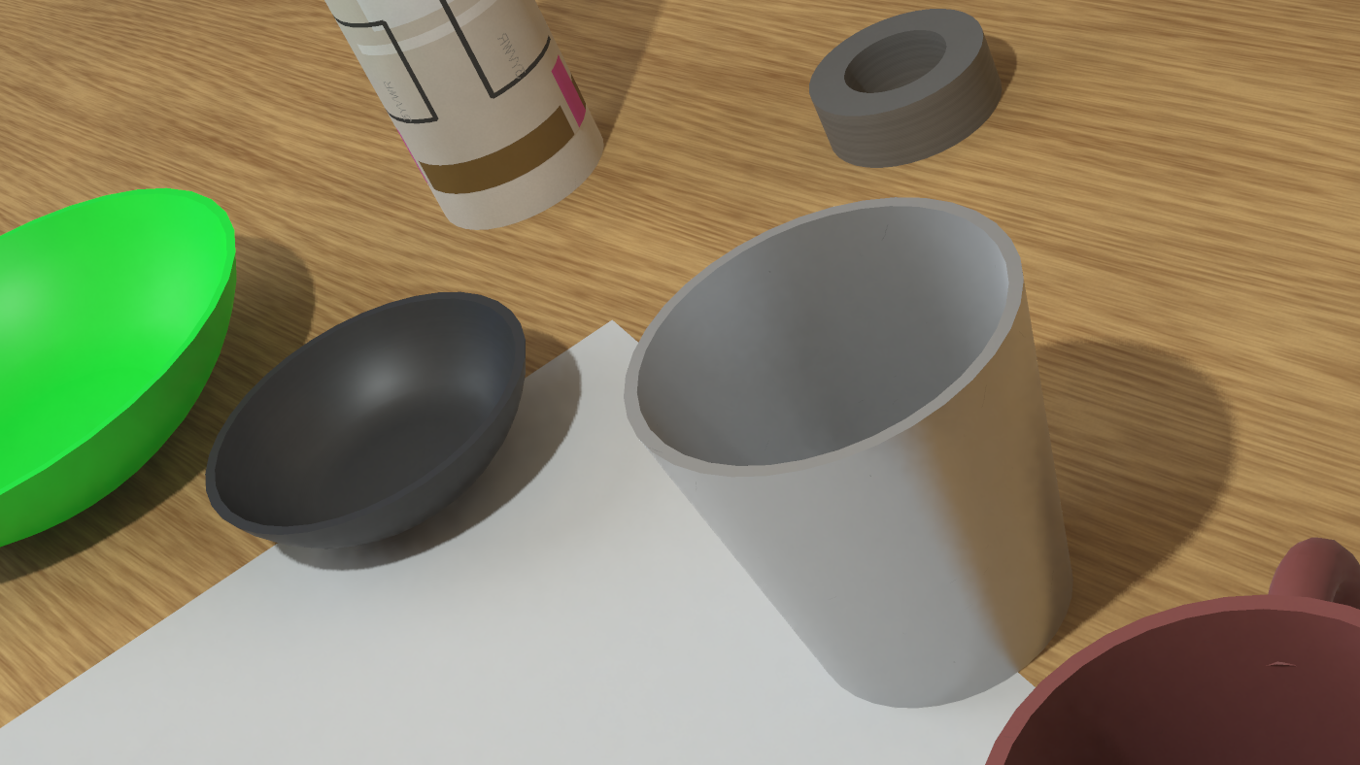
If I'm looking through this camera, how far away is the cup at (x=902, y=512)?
Somewhere near 408 millimeters.
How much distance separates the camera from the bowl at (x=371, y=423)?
Somewhere near 616 millimeters.
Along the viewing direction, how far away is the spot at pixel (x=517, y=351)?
Estimated at 573 millimeters.
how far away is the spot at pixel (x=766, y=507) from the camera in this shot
Maybe 408 millimeters.
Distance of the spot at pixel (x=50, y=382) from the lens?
It's about 715 millimeters away.
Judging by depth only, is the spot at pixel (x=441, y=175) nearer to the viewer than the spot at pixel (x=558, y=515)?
no
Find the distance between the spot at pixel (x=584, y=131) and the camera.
Its depth is about 687 millimeters.
